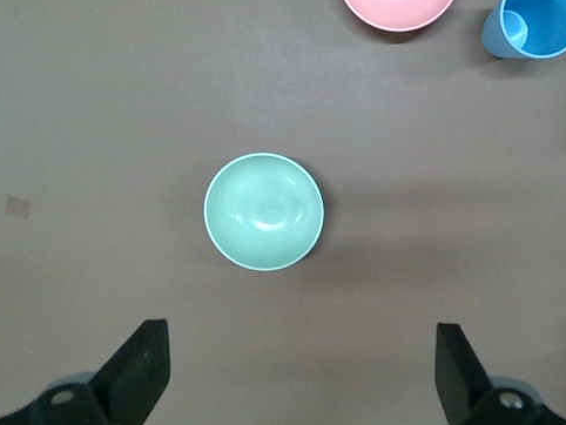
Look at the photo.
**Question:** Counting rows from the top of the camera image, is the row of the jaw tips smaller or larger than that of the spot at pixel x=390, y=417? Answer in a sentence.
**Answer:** The row number is smaller for the jaw tips.

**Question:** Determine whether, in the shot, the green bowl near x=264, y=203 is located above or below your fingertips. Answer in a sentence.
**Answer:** In the shot, the green bowl near x=264, y=203 is above the fingertips.

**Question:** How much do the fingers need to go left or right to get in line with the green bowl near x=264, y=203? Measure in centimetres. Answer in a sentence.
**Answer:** Seen from the wrist camera, the green bowl is offset from the fingertips by 7.4cm to the left.

